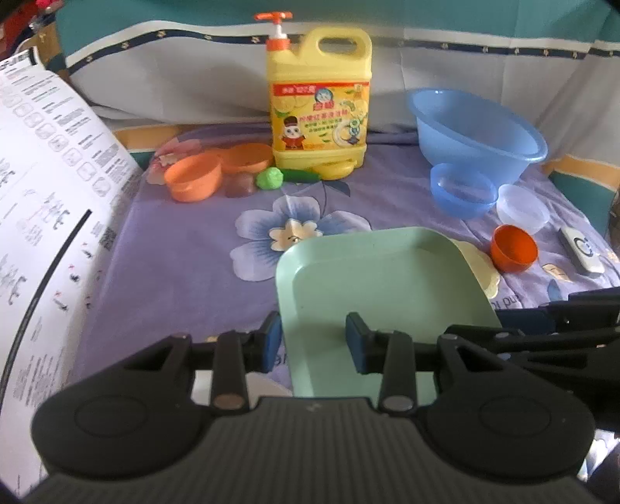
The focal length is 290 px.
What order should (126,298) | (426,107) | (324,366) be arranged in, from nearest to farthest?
(324,366)
(126,298)
(426,107)

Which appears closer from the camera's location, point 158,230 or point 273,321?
point 273,321

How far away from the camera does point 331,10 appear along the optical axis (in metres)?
0.387

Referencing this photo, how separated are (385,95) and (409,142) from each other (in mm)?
108

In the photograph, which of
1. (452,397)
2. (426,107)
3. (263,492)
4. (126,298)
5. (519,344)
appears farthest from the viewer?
(426,107)

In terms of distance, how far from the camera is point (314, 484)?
3.7 centimetres

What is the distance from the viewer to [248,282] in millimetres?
297

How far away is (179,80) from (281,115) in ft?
0.769

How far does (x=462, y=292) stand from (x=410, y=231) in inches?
2.33

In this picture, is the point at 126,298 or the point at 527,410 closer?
the point at 527,410

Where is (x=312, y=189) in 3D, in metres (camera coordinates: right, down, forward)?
(0.000, -0.088, 0.418)

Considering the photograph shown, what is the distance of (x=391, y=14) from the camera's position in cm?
37.5

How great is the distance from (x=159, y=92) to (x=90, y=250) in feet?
1.024

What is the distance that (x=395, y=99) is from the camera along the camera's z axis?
50.7 cm

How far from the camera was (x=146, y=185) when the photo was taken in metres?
0.433

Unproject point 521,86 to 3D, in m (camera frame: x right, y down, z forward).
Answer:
(0.476, -0.368, 0.443)

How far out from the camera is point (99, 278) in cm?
32.7

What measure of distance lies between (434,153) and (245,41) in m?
0.408

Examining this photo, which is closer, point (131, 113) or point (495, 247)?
point (495, 247)

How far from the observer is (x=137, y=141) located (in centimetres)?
50.3

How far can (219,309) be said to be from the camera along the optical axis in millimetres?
273

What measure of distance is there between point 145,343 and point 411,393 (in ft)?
0.881

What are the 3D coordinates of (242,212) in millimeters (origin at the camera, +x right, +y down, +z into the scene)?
(-95, -49, 381)
